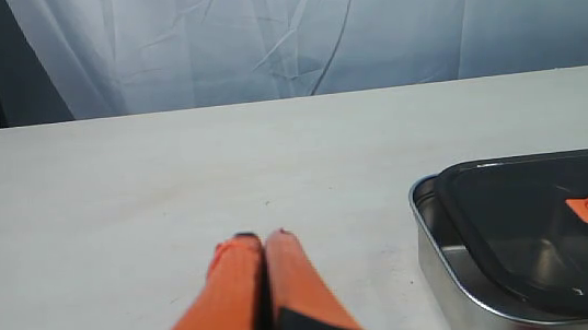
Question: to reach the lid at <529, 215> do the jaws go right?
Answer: Yep.

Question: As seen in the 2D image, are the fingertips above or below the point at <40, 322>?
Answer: Above.

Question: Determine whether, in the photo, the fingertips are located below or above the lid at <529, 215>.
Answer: Below.

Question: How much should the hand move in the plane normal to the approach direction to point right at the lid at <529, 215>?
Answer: 19.9 cm to the right, 12.8 cm down.

